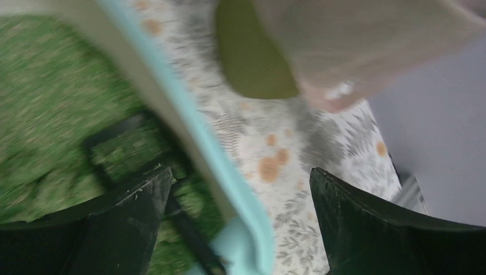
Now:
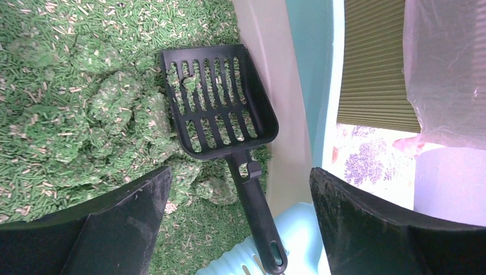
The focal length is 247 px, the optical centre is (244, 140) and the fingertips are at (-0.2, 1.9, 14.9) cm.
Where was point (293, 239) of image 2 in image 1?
[232, 252]
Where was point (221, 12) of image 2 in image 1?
[121, 92]
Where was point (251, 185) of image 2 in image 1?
[182, 220]
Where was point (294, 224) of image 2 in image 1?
[231, 240]
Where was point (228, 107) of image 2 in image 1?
[155, 161]
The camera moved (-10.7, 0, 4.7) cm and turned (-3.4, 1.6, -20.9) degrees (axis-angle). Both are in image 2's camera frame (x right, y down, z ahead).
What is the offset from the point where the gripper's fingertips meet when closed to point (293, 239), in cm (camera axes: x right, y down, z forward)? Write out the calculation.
In image 1: (232, 252)
Lens distortion: small
With the camera's turn undone = (232, 252) rotated by (3.4, -1.6, 20.9) degrees = (190, 223)
Parallax in x = 190 - 293 = -103 px
Pixels from centre = 190 - 244 = -54 px
Depth = (focal length · move right - pixels from centre · move ahead) / parallax = (247 · (-10.7) - (-54) · 4.7) / (-103) = (-2642.9 - (-253.8)) / (-103) = -2389.1 / (-103) = 23.2 cm
Right of the camera = (x - centre x) · depth / focal length = (293 - 244) · 23.2 / 247 = 4.6 cm
Down from the camera = (y - centre y) · depth / focal length = (239 - 140) · 23.2 / 247 = 9.3 cm
From the fingertips = (right, down, depth) - fingertips = (4.6, 9.3, 23.2) - (-0.2, 1.9, 14.9) = (4.8, 7.4, 8.3) cm
Is that point where the fingertips would close? no
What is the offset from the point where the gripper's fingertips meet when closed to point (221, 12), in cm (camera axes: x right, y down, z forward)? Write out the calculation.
In image 1: (121, 92)
Lens distortion: small
With the camera's turn undone = (121, 92) rotated by (3.4, -1.6, 20.9) degrees = (139, 33)
Parallax in x = 139 - 221 = -82 px
Pixels from centre = 139 - 244 = -105 px
Depth = (focal length · move right - pixels from centre · move ahead) / parallax = (247 · (-10.7) - (-105) · 4.7) / (-82) = (-2642.9 - (-493.5)) / (-82) = -2149.4 / (-82) = 26.2 cm
Right of the camera = (x - centre x) · depth / focal length = (221 - 244) · 26.2 / 247 = -2.4 cm
Down from the camera = (y - centre y) · depth / focal length = (12 - 140) · 26.2 / 247 = -13.6 cm
From the fingertips = (right, down, depth) - fingertips = (-2.4, -13.6, 26.2) - (-0.2, 1.9, 14.9) = (-2.2, -15.5, 11.3) cm
Is that point where the fingertips would close? no
